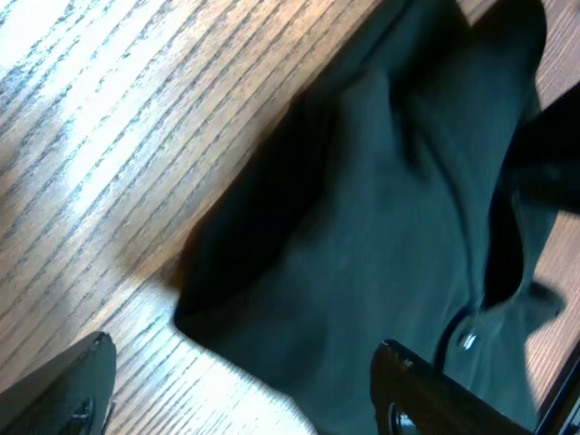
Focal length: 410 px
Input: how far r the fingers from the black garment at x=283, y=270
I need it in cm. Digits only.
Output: 6.5
